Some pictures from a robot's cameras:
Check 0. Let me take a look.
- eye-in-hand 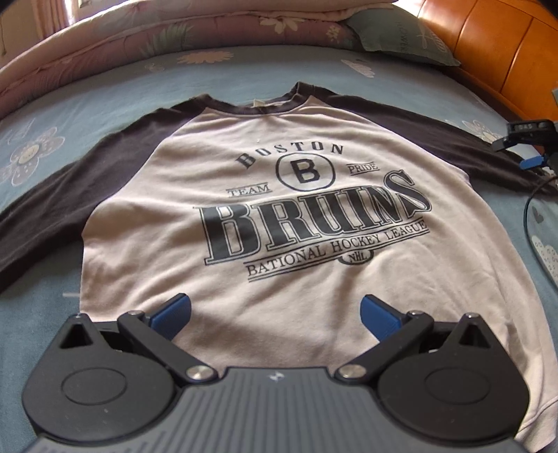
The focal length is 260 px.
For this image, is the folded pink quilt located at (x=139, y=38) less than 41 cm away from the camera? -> No.
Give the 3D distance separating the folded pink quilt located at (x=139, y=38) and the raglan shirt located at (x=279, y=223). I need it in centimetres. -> 78.5 cm.
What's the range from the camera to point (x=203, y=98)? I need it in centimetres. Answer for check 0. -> 33.2 cm.
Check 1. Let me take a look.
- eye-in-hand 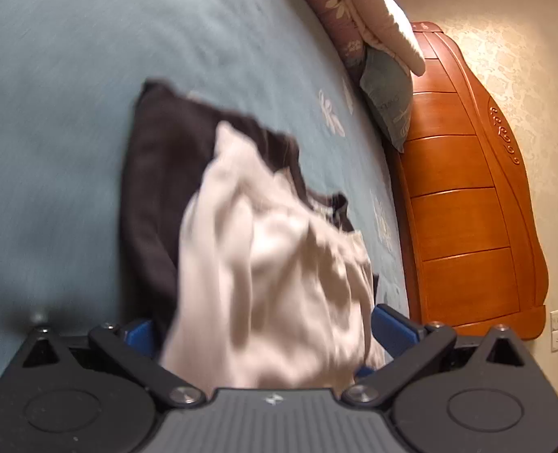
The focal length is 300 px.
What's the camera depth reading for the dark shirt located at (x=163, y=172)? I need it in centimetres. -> 13.5 cm.
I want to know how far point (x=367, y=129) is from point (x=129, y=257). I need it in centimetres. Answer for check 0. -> 32.4 cm.
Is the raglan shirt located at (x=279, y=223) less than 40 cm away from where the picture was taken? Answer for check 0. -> Yes.
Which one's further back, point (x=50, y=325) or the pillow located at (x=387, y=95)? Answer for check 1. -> The pillow located at (x=387, y=95).
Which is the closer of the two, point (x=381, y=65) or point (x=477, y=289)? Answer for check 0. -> Point (x=477, y=289).
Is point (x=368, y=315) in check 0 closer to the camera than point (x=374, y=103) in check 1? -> Yes.
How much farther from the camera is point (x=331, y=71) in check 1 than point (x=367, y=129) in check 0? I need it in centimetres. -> 32.0 cm.
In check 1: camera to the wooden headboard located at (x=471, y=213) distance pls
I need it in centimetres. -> 101.7 cm.
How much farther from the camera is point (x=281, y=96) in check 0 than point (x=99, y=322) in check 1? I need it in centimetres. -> 27.7 cm.
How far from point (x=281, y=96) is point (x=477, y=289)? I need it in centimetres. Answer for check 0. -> 37.8 cm.
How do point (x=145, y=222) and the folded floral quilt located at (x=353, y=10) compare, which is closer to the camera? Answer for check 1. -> Point (x=145, y=222).
